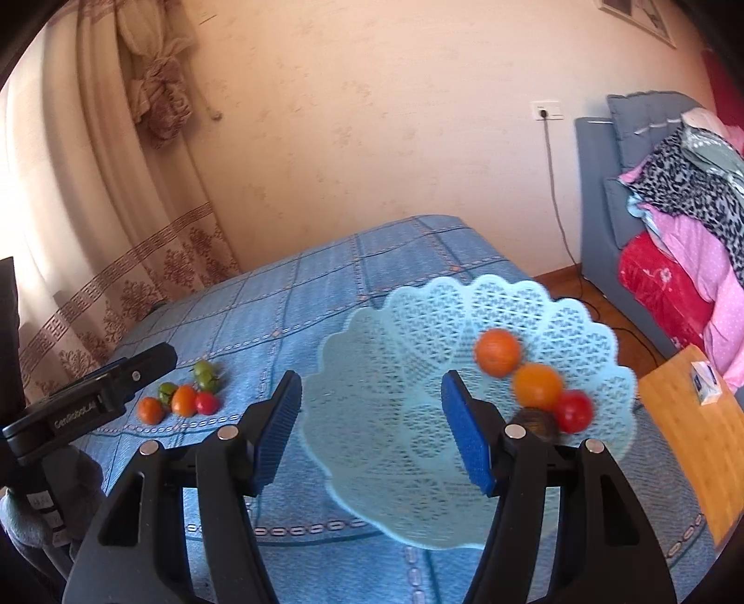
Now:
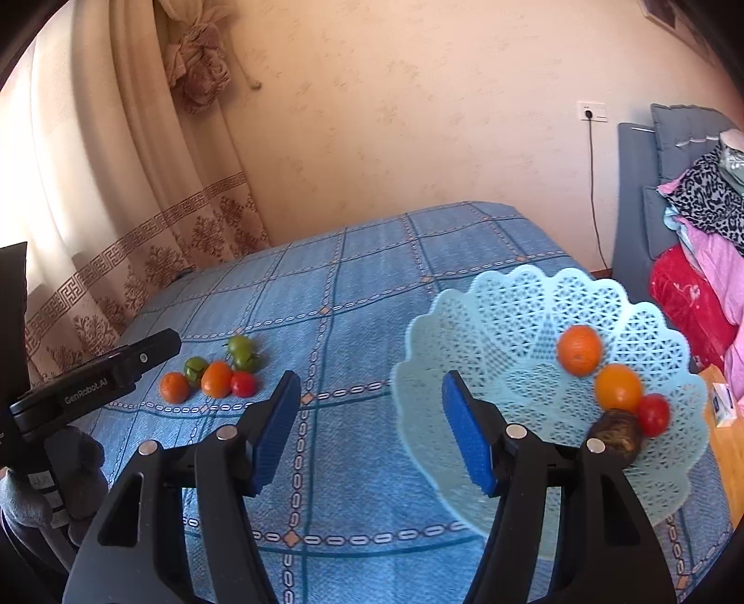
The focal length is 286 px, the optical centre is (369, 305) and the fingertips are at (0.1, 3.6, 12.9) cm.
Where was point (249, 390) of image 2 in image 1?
[212, 408]
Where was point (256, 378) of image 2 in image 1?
[217, 397]
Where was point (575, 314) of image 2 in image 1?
[496, 318]
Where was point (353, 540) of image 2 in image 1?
[293, 530]
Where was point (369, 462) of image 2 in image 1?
[306, 463]
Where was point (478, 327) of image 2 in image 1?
[396, 339]
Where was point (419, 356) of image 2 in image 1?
[333, 371]
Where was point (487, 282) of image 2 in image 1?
[401, 297]
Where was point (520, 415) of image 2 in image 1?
[435, 417]
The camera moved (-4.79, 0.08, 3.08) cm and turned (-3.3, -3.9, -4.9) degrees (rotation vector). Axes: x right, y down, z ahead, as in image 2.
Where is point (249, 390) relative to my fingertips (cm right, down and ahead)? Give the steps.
Same point in image 1: (212, 408)
Lens distortion: too large to triangulate
Depth ≈ 25.7 cm
Right of the camera ≈ -11.8 cm
Down from the camera ≈ 8.5 cm
From the fingertips = (right, down, depth) − fingertips = (-11.8, 8.5, 25.7) − (0.1, 3.6, 12.9) = (-11.9, 4.9, 12.8) cm
Is that point where the fingertips would close? no
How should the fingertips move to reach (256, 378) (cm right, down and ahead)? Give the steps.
Same point in image 1: (217, 397)
Lens distortion: too large to triangulate
Depth ≈ 28.1 cm
Right of the camera ≈ -12.0 cm
Down from the camera ≈ 7.8 cm
From the fingertips = (right, down, depth) − fingertips = (-12.0, 7.8, 28.1) − (0.1, 3.6, 12.9) = (-12.1, 4.2, 15.2) cm
Is that point where the fingertips would close? no
